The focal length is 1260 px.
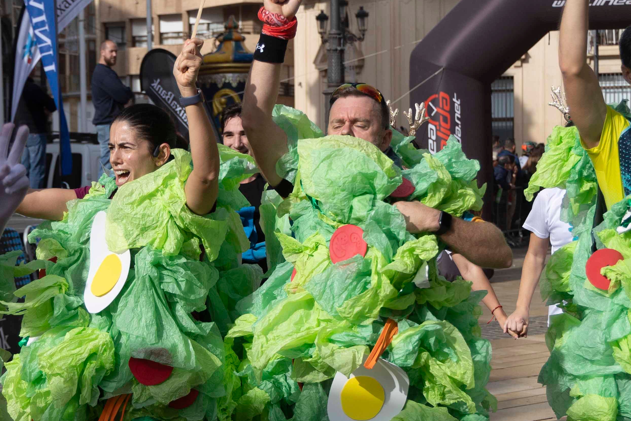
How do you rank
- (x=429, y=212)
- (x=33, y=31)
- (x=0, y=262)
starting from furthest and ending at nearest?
1. (x=33, y=31)
2. (x=0, y=262)
3. (x=429, y=212)

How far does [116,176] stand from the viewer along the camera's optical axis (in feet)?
12.8

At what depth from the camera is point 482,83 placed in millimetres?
14177

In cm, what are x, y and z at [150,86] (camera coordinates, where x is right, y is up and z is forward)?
(-185, 139, 1417)

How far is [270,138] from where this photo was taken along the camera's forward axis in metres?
3.89

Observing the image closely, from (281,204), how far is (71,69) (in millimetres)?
49148

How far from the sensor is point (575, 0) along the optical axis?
12.1ft

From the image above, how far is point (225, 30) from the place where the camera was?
17.7 m

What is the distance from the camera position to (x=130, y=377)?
3450 millimetres

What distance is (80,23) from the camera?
3582 centimetres

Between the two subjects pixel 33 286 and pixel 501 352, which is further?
pixel 501 352

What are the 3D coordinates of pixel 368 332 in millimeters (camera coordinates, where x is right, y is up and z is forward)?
(142, -327, 3362)

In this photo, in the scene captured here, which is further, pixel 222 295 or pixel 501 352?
pixel 501 352

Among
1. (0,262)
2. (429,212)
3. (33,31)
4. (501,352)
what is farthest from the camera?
(33,31)

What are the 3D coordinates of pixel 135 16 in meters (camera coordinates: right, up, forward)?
(-7.21, 7.75, 50.69)

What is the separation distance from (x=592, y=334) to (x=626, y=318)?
0.42ft

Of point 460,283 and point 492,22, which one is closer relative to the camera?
point 460,283

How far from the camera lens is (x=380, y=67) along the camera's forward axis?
33.8 meters

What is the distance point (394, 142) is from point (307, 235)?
1.61ft

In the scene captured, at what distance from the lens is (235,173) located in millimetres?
3852

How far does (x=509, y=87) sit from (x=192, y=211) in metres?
30.8

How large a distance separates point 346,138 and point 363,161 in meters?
0.16

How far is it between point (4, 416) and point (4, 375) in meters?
0.30
